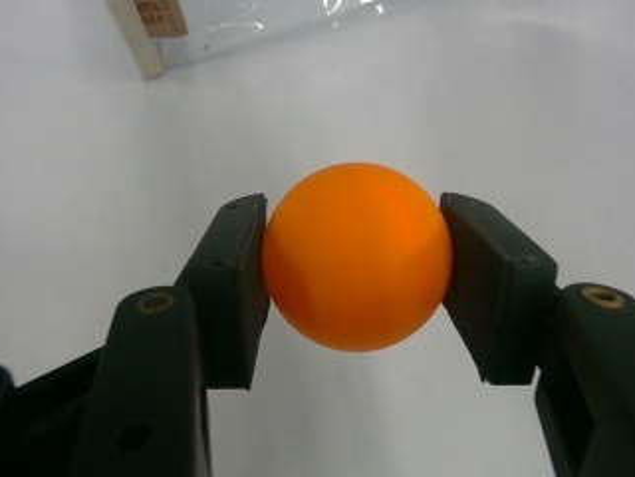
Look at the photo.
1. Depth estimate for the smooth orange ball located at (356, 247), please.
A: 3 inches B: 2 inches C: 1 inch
A
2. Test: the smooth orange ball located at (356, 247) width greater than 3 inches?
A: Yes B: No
B
